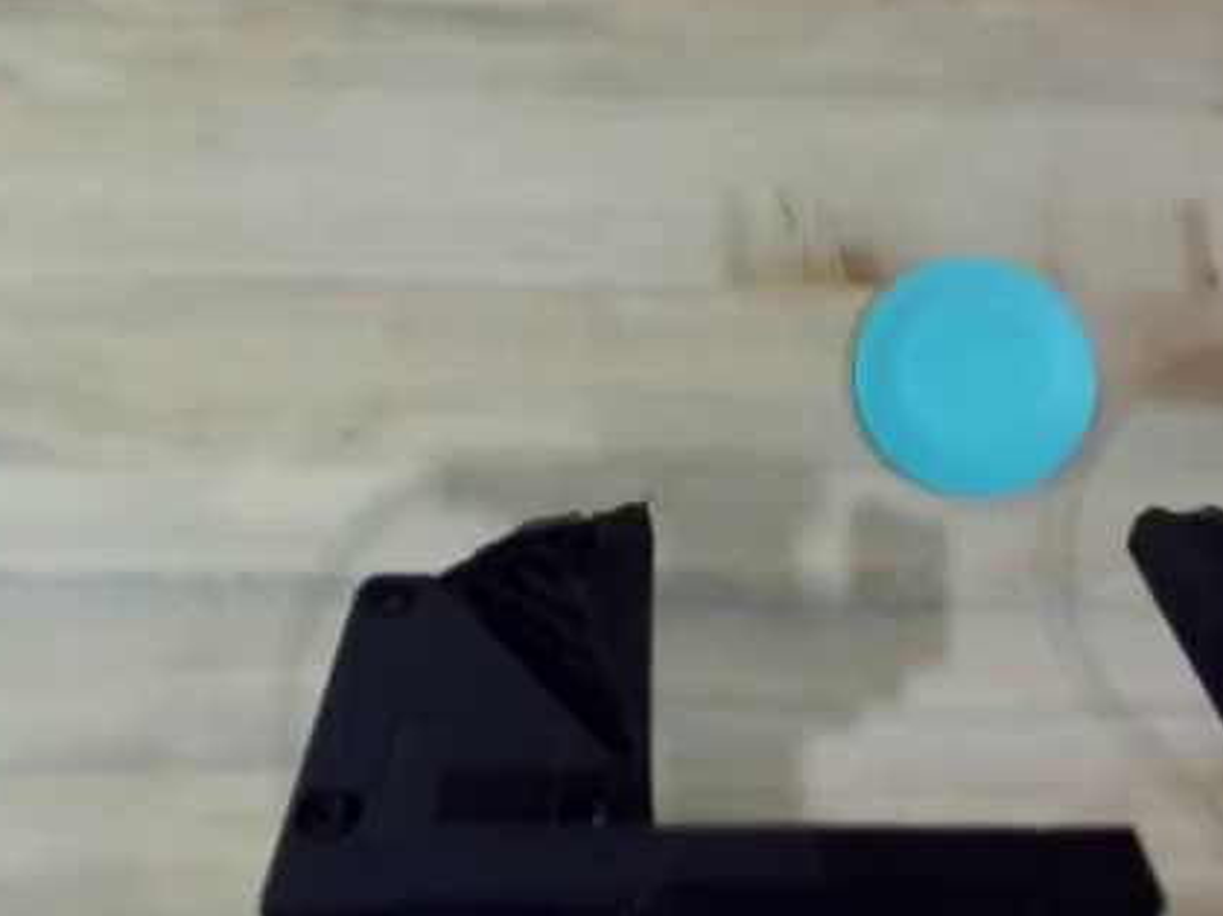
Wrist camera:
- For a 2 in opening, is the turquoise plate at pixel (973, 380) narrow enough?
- no
